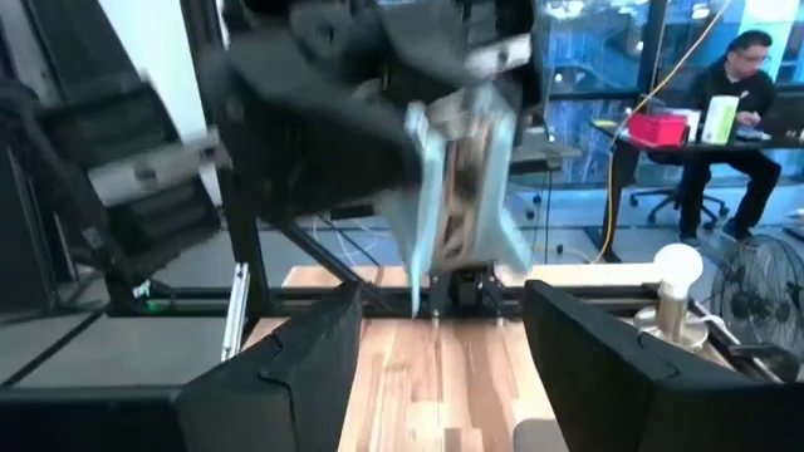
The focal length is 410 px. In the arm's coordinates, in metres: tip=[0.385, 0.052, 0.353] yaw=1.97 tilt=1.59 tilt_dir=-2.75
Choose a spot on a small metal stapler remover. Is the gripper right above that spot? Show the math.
Small metal stapler remover: pixel (457, 177)
Spot straight below the gripper: (448, 294)
Error right in the picture ≈ 0.002 m
Error up in the picture ≈ -0.001 m
Picture right, in the arm's axes = (cos(yaw), sin(yaw)) = (cos(1.97), sin(1.97)) = (-0.389, 0.921)
Picture up, in the arm's axes = (-sin(yaw), cos(yaw)) = (-0.921, -0.389)
Move = error right * picture right + error up * picture up = 0.002 * (-0.389, 0.921) + (-0.001) * (-0.921, -0.389) = (0.000, 0.002) m
New position = tip + move = (0.385, 0.052) + (0.000, 0.002) = (0.385, 0.054) m
Length of the move = sqrt(0.000^2 + 0.002^2) = 0.002 m
Lined up (within 0.02 m)? 0.002 < 0.02, so yes
